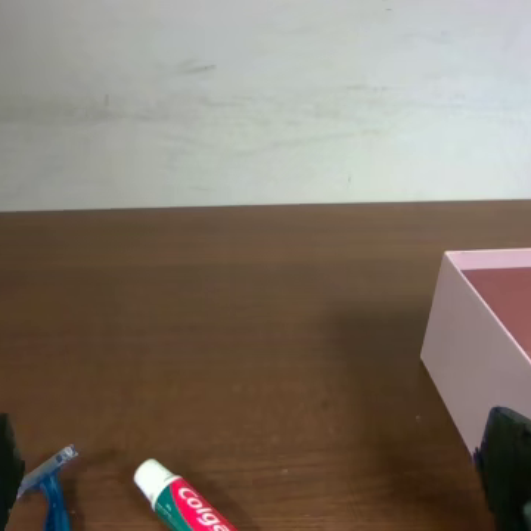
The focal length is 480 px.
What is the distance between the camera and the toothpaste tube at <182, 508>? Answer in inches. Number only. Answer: 9.5
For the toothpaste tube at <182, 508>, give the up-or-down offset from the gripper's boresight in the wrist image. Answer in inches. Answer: down: 5.6
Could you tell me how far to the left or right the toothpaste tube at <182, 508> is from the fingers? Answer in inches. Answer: left: 1.4
